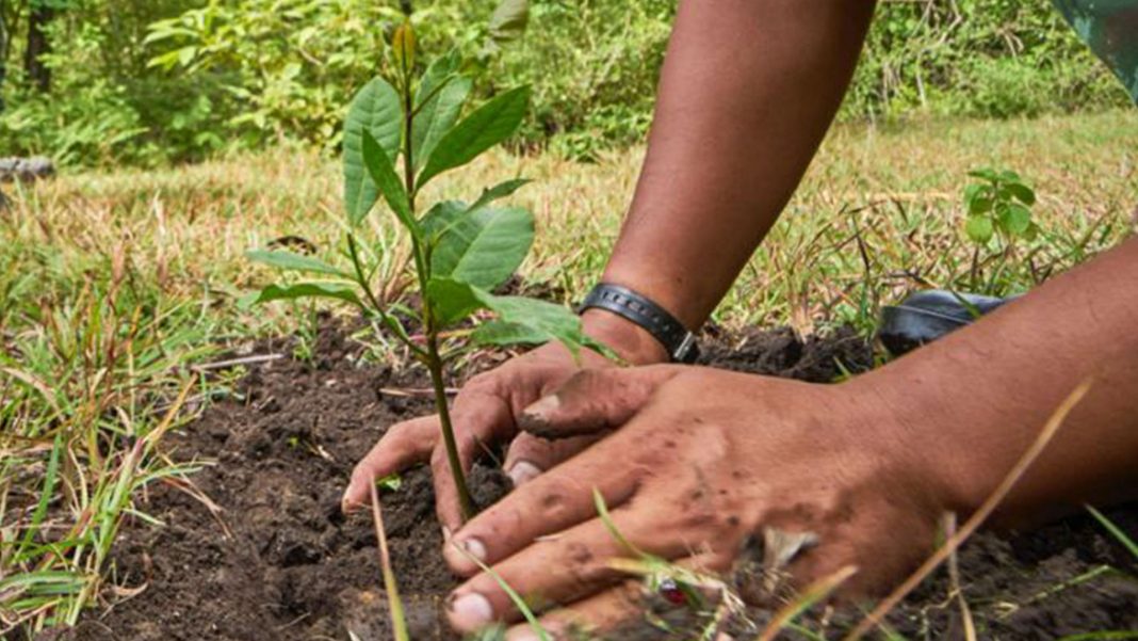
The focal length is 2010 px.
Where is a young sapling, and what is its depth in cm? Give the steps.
Location: (440, 230)
Edge pixels: (396, 32), (474, 510)
Size in pixels = √((474 - 396)² + (510 - 32)²) = 484 px
Actual size ≈ 20.6 cm
Distance from the camera = focal length × actual size / size in pixels = 2010 × 20.6 / 484 = 85.5 cm
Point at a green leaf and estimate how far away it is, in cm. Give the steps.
Location: (381, 129)
Edge pixels: (352, 223), (383, 79)
Size in pixels = √((383 - 352)² + (223 - 79)²) = 147 px
Actual size ≈ 6.3 cm
Distance from the camera = focal length × actual size / size in pixels = 2010 × 6.3 / 147 = 86.1 cm
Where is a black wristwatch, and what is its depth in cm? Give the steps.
Location: (646, 319)
Edge pixels: (595, 287), (699, 352)
Size in pixels = √((699 - 595)² + (352 - 287)²) = 123 px
Actual size ≈ 6.5 cm
Distance from the camera = focal length × actual size / size in pixels = 2010 × 6.5 / 123 = 106.2 cm
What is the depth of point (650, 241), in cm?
108.5
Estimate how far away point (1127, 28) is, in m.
1.11
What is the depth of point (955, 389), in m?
0.83
